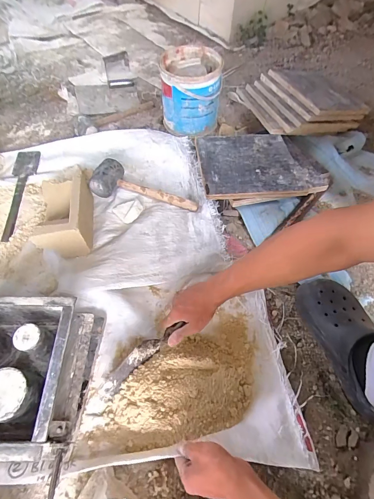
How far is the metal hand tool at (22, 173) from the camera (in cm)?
76.2
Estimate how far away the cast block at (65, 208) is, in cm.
68.7
